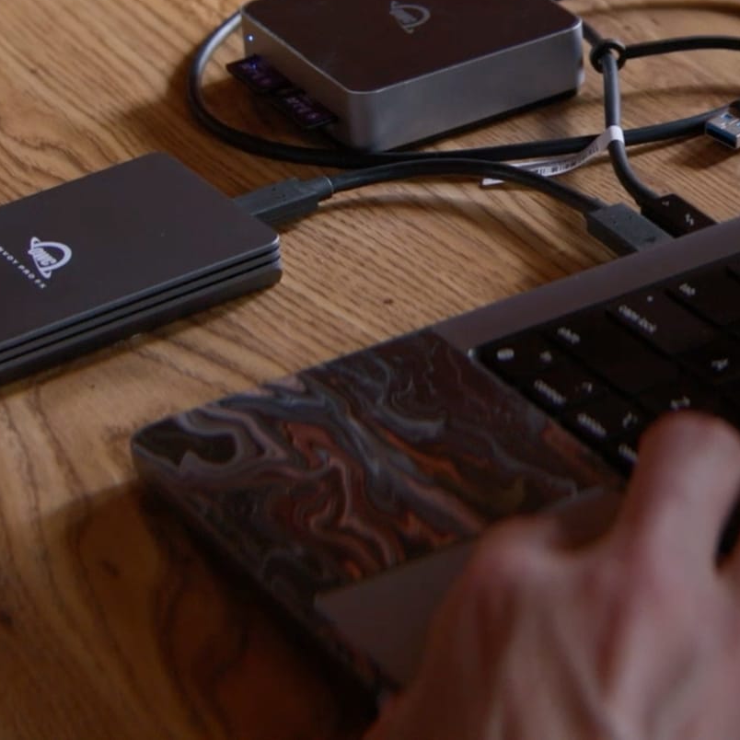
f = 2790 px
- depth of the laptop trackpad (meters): 0.633
